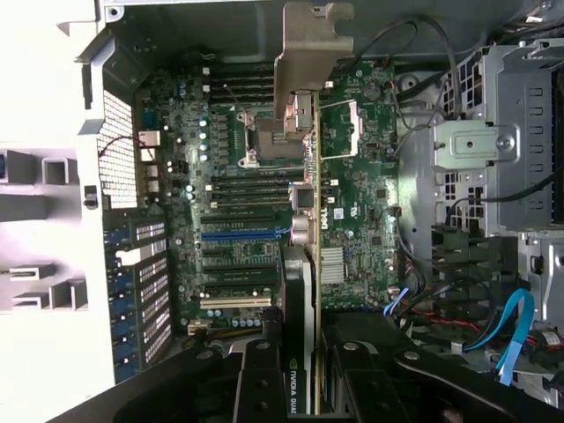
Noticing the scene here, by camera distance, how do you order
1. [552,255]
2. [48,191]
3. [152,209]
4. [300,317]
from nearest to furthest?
[300,317] < [552,255] < [152,209] < [48,191]

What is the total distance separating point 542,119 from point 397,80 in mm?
164

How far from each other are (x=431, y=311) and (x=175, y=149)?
355mm

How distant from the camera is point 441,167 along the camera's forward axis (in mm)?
351

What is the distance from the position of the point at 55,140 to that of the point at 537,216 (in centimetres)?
56.8

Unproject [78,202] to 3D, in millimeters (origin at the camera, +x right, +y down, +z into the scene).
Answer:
(-258, -17, 440)

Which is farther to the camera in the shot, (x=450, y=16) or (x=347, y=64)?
(x=347, y=64)

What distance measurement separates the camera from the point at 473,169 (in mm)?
372

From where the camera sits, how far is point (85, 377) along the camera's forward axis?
1.483 feet

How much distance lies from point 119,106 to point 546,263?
454 millimetres

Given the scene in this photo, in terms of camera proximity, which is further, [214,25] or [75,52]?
[214,25]

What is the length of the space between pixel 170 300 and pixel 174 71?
278 mm

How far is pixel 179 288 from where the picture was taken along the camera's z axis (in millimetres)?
429

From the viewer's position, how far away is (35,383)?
0.45 meters

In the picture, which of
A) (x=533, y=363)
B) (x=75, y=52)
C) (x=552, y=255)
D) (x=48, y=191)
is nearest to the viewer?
(x=75, y=52)

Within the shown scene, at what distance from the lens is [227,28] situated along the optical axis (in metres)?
0.34

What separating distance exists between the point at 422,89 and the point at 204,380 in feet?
1.47

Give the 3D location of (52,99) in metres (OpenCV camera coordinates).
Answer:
(-0.292, -0.149, 0.438)

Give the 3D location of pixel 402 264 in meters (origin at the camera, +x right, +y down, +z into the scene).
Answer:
(0.152, 0.061, 0.433)

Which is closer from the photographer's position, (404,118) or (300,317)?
(300,317)

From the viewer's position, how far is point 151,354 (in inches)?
13.76

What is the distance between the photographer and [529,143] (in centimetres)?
35.2

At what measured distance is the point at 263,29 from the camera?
0.34 meters
